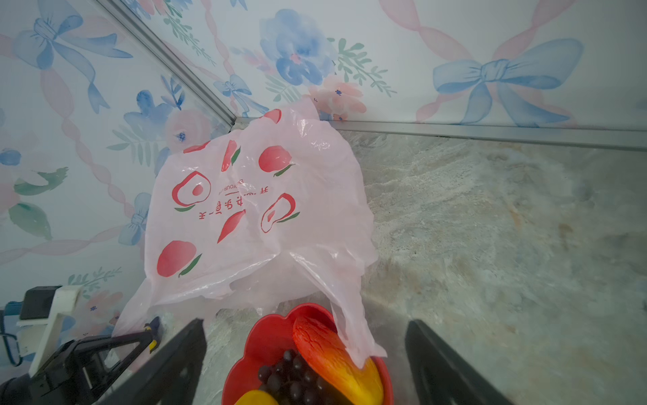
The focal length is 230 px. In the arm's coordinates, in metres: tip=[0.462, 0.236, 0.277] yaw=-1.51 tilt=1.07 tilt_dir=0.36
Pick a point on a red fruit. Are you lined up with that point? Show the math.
Red fruit: at (176, 256)
Where the gripper would land if lowered vertically: (398, 339)
Offset right in the picture ≈ -0.235 m
Offset up in the picture ≈ 0.089 m
Picture right, in the arm's axes = (cos(yaw), sin(yaw)) = (cos(-1.51), sin(-1.51)) = (0.061, -0.998)
Picture up, in the arm's axes = (-sin(yaw), cos(yaw)) = (0.998, 0.061)
Move = offset right · picture right + offset up · picture up = -0.235 · (0.061, -0.998) + 0.089 · (0.998, 0.061) = (0.074, 0.240) m
Target = tip + move = (0.462, 0.236) + (0.074, 0.240) = (0.536, 0.476) m
Length of the move = √(0.074² + 0.240²) = 0.251 m
Lined up (within 0.02 m)? 0.251 ≥ 0.02, so no
